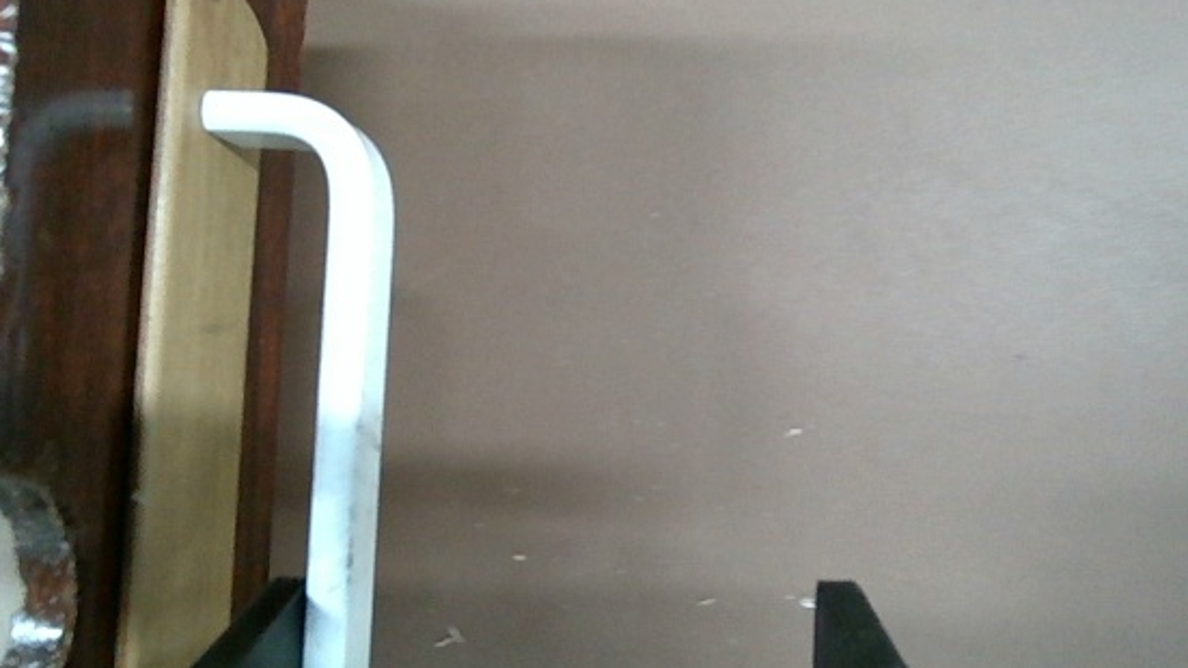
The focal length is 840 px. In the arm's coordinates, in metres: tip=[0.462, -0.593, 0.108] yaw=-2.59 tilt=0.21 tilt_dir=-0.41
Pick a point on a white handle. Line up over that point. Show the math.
White handle: pixel (242, 117)
Where the gripper would land: (633, 522)
Gap right in the image ≈ -0.053 m
Gap up in the image ≈ 0.096 m
Image right, in the arm's axes = (cos(yaw), sin(yaw)) = (cos(-2.59), sin(-2.59)) = (-0.852, -0.524)
Image up, in the arm's axes = (-sin(yaw), cos(yaw)) = (0.524, -0.852)
Move = gap right · image right + gap up · image up = -0.053 · (-0.852, -0.524) + 0.096 · (0.524, -0.852) = (0.095, -0.054) m
New position = tip + move = (0.462, -0.593) + (0.095, -0.054) = (0.557, -0.647) m
Length of the move = √(0.095² + (-0.054)²) = 0.109 m
Lined up before moving (within 0.02 m)? 0.109 ≥ 0.02, so no
